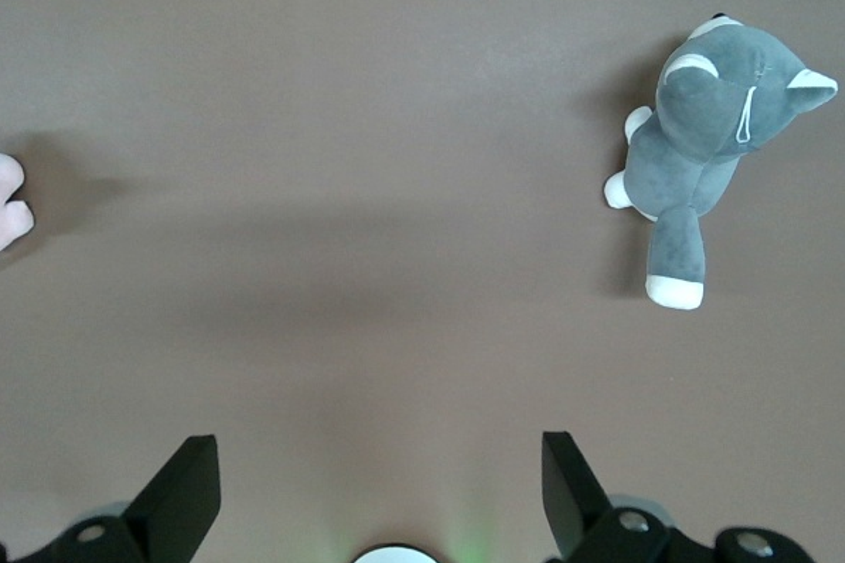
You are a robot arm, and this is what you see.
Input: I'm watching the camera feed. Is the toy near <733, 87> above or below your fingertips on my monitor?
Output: above
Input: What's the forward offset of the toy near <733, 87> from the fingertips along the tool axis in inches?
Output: 11.8 inches
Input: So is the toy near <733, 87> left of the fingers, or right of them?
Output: right
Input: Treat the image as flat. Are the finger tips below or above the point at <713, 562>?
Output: above
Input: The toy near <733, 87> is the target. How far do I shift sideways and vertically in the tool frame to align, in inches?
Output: 10.7 inches right and 6.0 inches up
